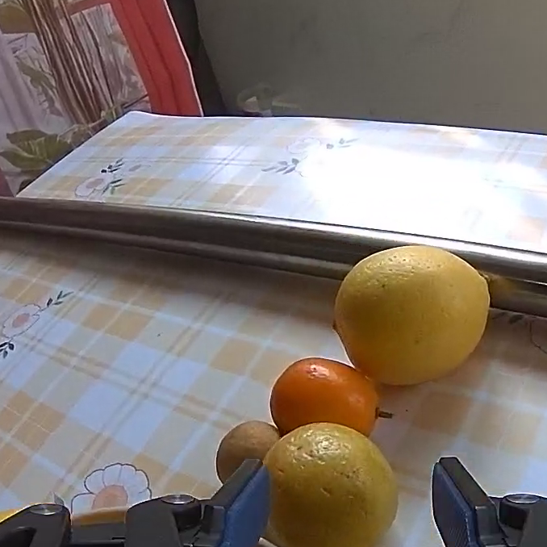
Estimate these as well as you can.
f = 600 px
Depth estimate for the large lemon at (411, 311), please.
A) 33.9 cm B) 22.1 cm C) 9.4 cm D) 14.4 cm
B

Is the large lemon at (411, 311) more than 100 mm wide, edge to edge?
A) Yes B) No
B

